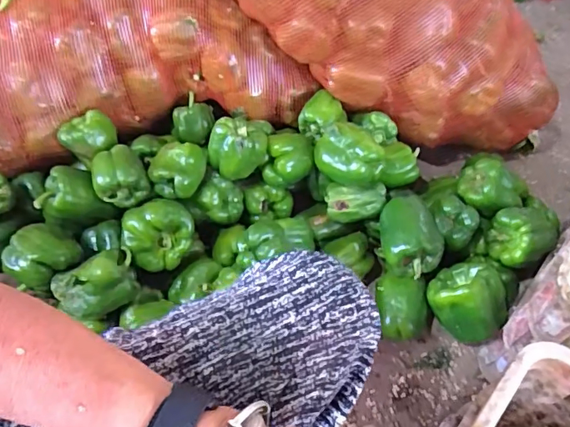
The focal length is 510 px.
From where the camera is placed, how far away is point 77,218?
78.2cm

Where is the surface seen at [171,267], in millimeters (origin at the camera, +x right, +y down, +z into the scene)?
(-168, 80, 752)

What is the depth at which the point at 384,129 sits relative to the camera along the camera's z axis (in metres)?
0.860

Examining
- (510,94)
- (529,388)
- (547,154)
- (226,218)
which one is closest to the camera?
(529,388)

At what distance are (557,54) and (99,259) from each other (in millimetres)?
1130

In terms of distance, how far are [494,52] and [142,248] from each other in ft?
2.151

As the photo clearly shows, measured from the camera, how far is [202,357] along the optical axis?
0.372 meters

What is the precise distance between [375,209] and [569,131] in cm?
53.4

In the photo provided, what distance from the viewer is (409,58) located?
2.623 ft

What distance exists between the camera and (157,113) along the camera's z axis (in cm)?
91.0

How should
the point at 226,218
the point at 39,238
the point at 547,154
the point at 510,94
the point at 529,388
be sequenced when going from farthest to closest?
the point at 547,154
the point at 510,94
the point at 226,218
the point at 39,238
the point at 529,388

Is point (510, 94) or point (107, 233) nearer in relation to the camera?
point (107, 233)

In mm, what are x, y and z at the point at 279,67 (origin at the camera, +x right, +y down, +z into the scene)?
(-9, -253, 879)

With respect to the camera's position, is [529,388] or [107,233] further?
[107,233]

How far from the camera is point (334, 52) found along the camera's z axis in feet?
2.538

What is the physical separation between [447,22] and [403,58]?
0.271 ft

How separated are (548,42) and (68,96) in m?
1.098

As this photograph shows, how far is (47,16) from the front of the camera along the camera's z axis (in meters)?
0.788

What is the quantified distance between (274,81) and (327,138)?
0.169 m

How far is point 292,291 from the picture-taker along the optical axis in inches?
16.16

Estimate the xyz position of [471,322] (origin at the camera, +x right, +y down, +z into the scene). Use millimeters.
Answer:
(265, 154, 714)

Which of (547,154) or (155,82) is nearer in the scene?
(155,82)

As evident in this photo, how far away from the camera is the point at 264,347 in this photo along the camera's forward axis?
38.1 cm
